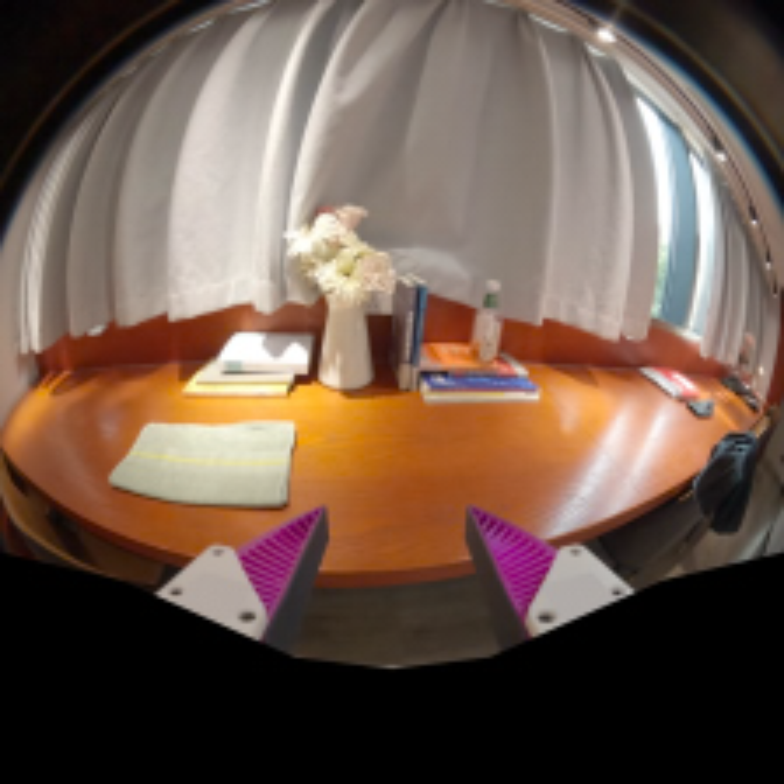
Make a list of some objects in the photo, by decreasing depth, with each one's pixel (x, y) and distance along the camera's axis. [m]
book: [432, 355]; 0.763 m
clear bottle: [488, 327]; 0.692 m
book: [435, 383]; 0.690 m
book: [246, 351]; 0.675 m
book: [215, 372]; 0.665 m
white vase: [344, 362]; 0.665 m
book: [404, 299]; 0.642 m
book: [194, 386]; 0.620 m
white flower: [330, 253]; 0.539 m
green cloth: [246, 463]; 0.439 m

